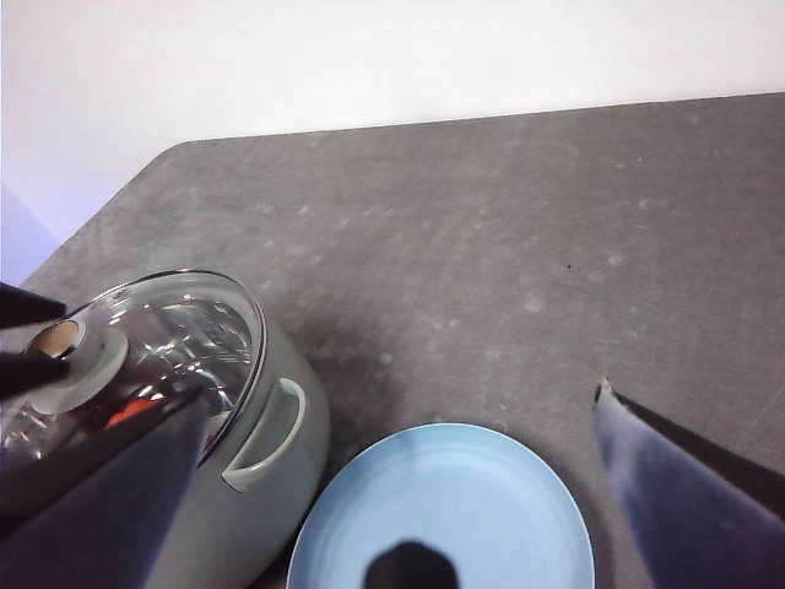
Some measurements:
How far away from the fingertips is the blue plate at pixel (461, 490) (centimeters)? It's 30 cm.
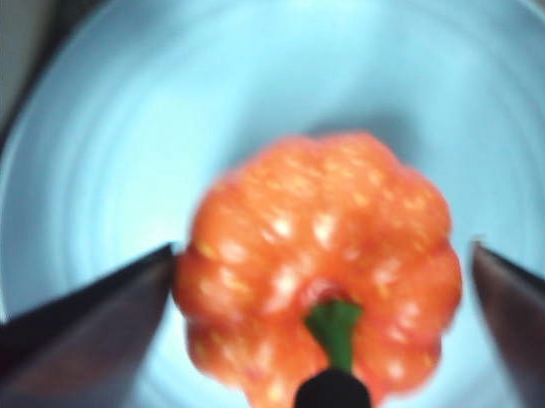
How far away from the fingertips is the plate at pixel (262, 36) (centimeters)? It's 8 cm.
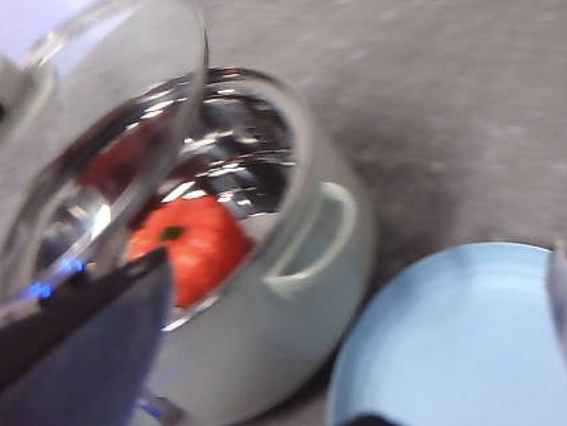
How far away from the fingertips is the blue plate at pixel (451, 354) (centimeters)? It's 29 cm.
